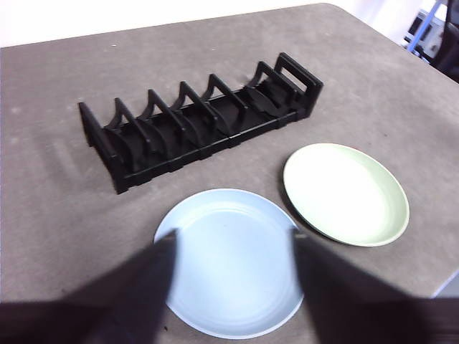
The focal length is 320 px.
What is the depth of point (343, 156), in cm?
58.0
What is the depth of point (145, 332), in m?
0.098
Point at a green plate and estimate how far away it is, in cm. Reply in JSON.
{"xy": [346, 195], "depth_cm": 53.2}
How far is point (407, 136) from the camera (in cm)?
66.3
